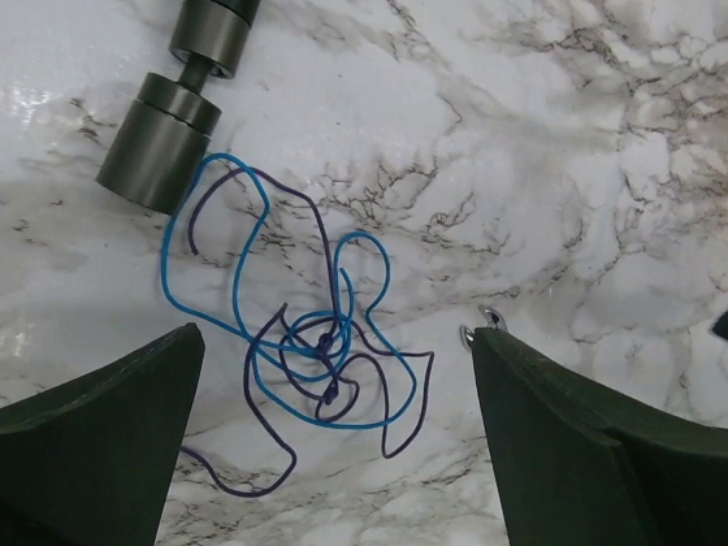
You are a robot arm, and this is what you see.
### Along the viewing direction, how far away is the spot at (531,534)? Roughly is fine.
10 cm

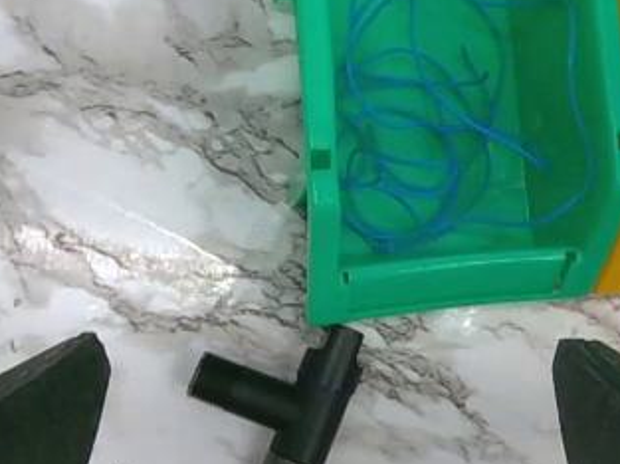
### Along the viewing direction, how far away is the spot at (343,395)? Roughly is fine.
31 cm

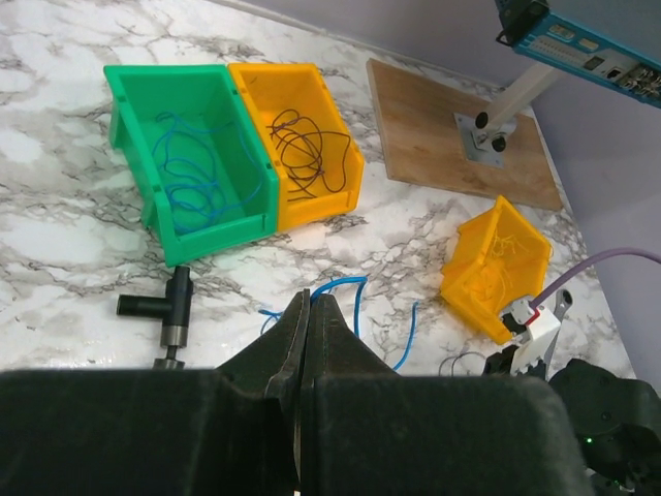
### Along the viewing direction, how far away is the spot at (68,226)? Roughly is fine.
37 cm

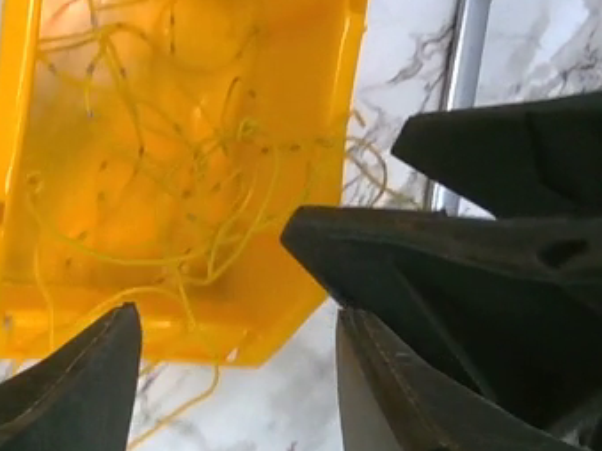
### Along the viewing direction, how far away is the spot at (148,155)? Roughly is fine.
29 cm

